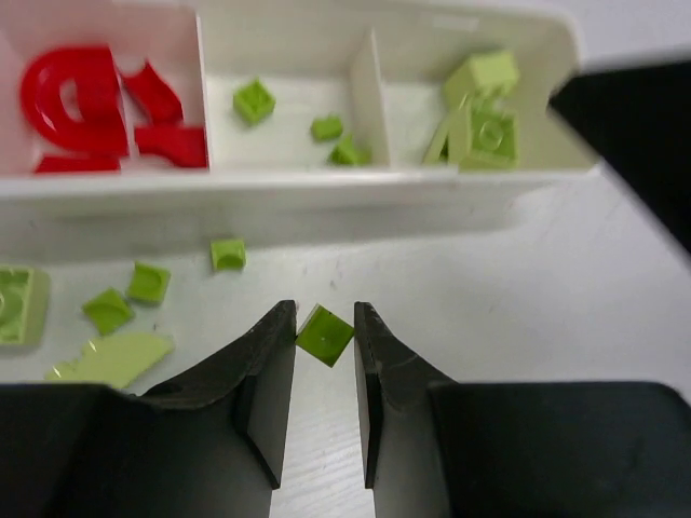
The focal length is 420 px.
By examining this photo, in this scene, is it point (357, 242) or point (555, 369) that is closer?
point (357, 242)

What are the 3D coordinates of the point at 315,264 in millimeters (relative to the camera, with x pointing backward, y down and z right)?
(-236, 0, -18)

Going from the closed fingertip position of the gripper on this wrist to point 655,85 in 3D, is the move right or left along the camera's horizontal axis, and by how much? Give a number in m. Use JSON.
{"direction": "right", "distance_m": 0.076}

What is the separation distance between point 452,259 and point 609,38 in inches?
9.43

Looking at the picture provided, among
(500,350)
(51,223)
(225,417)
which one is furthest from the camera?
(500,350)

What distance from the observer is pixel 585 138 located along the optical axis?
10.8 cm

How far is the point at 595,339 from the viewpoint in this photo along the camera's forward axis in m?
0.286

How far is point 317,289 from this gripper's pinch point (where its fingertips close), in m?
0.085

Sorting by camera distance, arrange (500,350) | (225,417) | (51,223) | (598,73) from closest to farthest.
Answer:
(225,417), (598,73), (51,223), (500,350)

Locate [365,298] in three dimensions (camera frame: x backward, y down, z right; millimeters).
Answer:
(-241, 19, 10)

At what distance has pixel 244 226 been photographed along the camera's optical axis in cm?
22.7

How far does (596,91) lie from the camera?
4.07 inches

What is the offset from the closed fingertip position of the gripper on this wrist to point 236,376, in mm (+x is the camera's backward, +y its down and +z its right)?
(68, 5, -16)

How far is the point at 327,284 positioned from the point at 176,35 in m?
0.145

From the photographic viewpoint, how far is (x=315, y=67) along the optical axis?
9.50 inches

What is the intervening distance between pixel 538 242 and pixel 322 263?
0.494 ft

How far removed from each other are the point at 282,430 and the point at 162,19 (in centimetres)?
18.7

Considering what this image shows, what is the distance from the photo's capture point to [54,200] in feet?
0.526

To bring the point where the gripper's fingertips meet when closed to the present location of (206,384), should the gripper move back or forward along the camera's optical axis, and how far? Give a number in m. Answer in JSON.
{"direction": "back", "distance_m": 0.073}

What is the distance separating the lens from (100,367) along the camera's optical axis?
0.170 m

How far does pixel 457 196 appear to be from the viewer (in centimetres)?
24.4

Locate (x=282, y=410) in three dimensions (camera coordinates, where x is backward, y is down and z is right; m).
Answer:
(-0.115, 0.040, -0.018)

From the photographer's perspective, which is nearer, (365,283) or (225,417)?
(225,417)

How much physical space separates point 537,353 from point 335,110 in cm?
19.8

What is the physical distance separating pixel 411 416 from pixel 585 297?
292 mm

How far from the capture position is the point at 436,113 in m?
0.271

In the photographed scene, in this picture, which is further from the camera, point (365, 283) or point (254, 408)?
point (365, 283)
